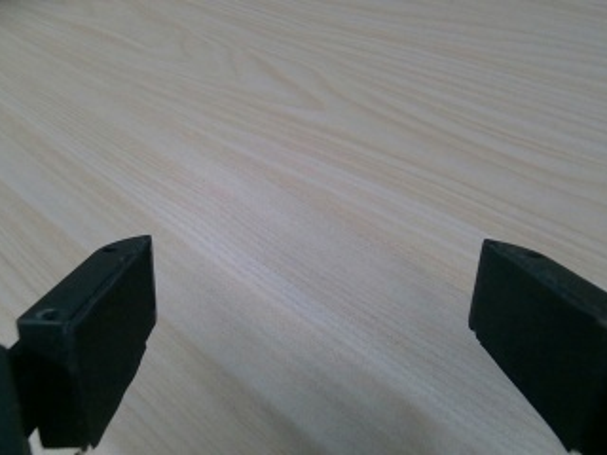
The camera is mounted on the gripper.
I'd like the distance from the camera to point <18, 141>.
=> 0.203 m
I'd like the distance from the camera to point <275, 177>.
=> 0.186 m
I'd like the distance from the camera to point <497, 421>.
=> 0.124 m
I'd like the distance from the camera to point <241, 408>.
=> 0.125 m
